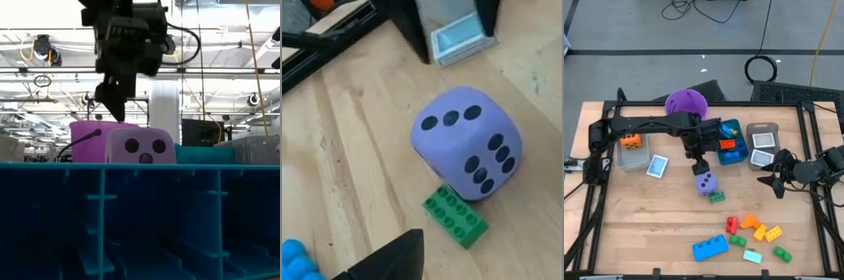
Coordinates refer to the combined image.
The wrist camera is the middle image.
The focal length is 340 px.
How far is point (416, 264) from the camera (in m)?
0.09
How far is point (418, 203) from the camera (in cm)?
37.3
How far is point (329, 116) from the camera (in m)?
0.53
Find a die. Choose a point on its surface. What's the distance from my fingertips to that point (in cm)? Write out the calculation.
Where the fingertips would meet: at (498, 241), depth ≈ 10.9 cm
Die: at (466, 144), depth ≈ 28.6 cm
Forward = object depth − fingertip depth = 28.6 − 10.9 = 17.7 cm
Right of the fingertips ≈ -1.0 cm
Down from the fingertips ≈ -5.1 cm
Distance = √(forward² + right² + down²) = √(17.7² + (-1.0)² + (-5.1)²) = 18.4 cm
